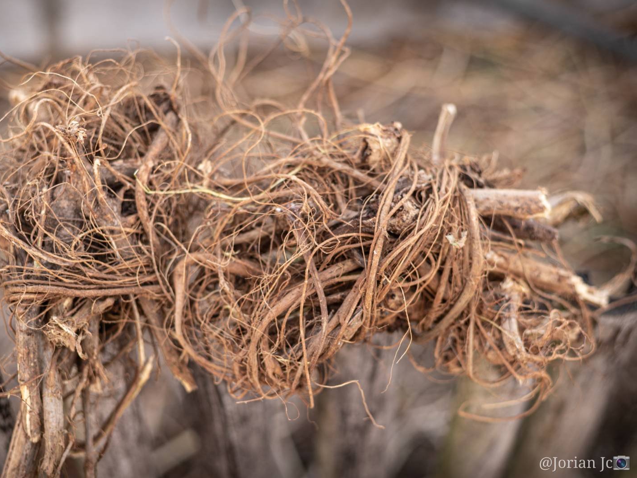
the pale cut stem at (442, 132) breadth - 0.6 centimetres
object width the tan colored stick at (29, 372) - 0.9 centimetres
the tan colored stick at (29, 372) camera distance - 26.7 centimetres
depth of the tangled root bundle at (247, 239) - 28.8 centimetres
